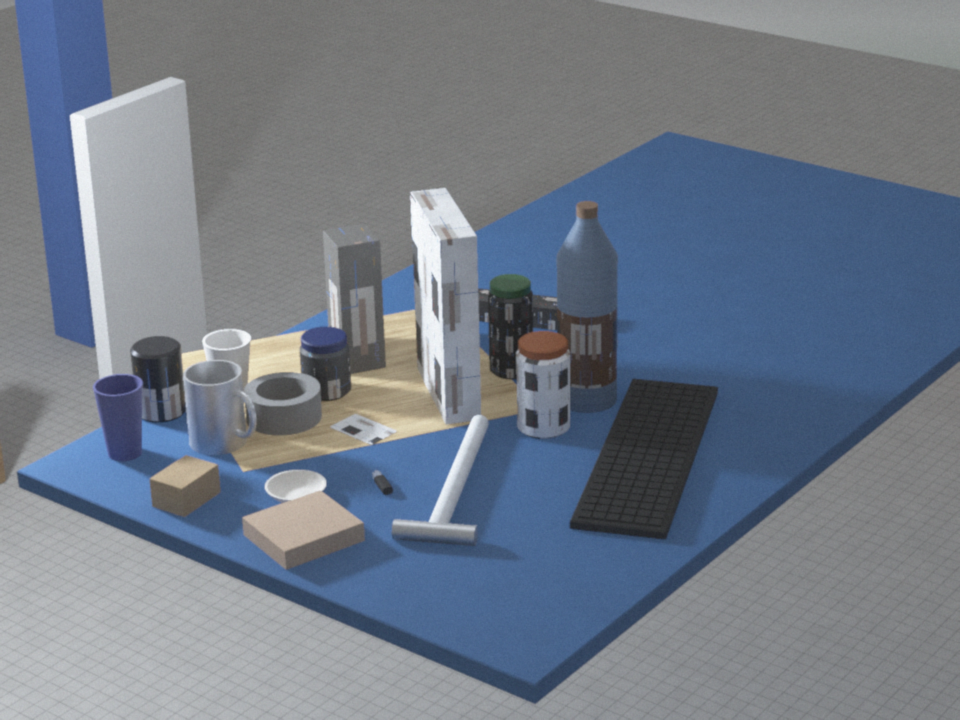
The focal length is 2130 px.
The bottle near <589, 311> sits 3.05 meters from the camera.
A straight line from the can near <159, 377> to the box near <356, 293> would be 0.33 meters long.
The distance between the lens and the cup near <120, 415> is 2.98 meters.
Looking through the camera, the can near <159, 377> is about 3.09 meters away.
